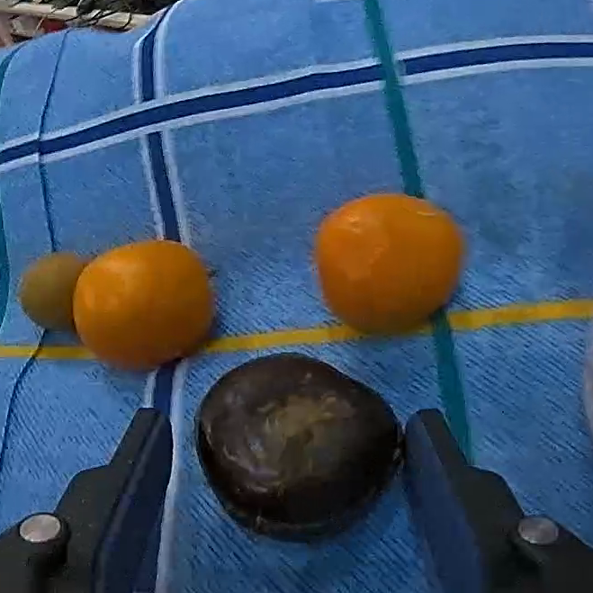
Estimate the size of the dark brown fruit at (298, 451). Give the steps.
Actual span ≈ 4.0 cm
Edge pixels: (204, 397), (375, 496)
Apparent span = √((375 - 204)² + (496 - 397)²) = 198 px
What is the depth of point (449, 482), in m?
0.09
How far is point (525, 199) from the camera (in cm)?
15.2
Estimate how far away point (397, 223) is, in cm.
13.8
